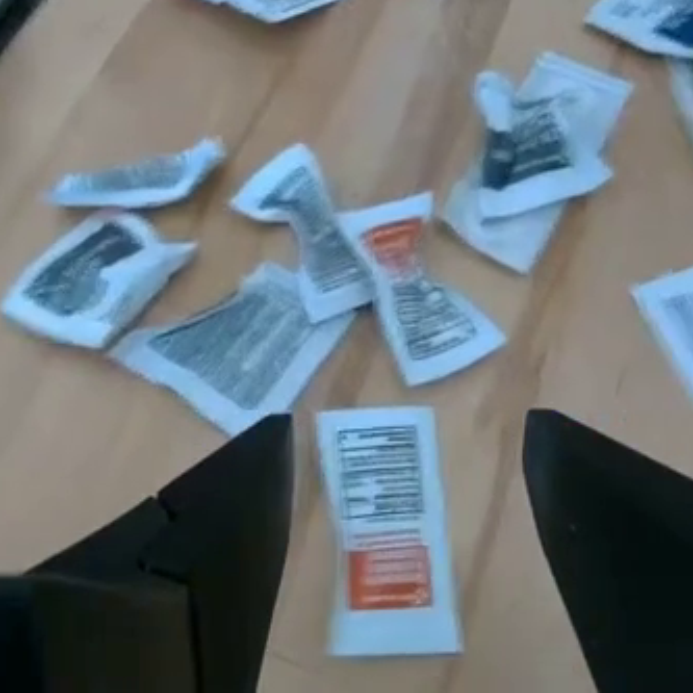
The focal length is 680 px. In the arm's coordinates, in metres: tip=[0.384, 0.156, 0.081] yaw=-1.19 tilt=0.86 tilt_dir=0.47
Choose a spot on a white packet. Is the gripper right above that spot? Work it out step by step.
White packet: at (392, 617)
Where the gripper would land: (418, 530)
Error right in the image: about -0.007 m
Error up in the image: about -0.021 m
Image right, in the arm's axes = (cos(yaw), sin(yaw)) = (cos(-1.19), sin(-1.19)) = (0.372, -0.928)
Image up, in the arm's axes = (-sin(yaw), cos(yaw)) = (0.928, 0.372)
Move = error right * image right + error up * image up = -0.007 * (0.372, -0.928) + (-0.021) * (0.928, 0.372) = (-0.022, -0.001) m
Goal = tip + move = (0.384, 0.156) + (-0.022, -0.001) = (0.362, 0.155) m
Distance to move = sqrt((-0.022)^2 + (-0.001)^2) = 0.022 m
Lined up (within 0.02 m)? 0.022 >= 0.02, so no
